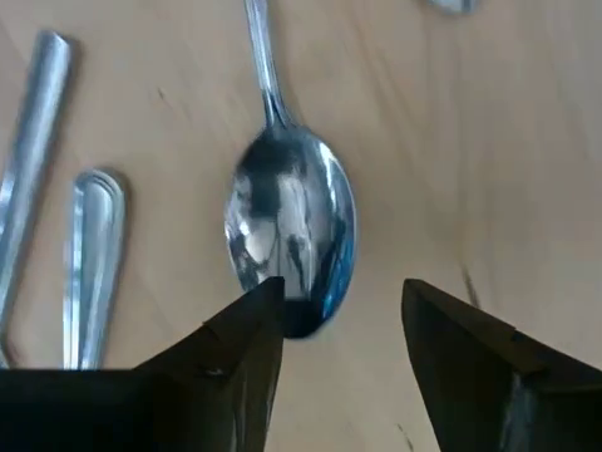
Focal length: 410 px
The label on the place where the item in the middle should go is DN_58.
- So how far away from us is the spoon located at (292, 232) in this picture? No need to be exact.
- roughly 12 cm
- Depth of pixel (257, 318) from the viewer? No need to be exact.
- roughly 8 cm
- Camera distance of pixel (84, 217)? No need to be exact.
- roughly 14 cm
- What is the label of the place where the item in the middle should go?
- DN_58
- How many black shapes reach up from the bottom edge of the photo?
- Two
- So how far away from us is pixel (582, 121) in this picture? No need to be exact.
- roughly 11 cm
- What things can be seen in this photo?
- A spoon, two metal handles, part of another metal object, black gripper fingers and a light wooden surface
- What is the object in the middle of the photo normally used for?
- Eating or stirring food
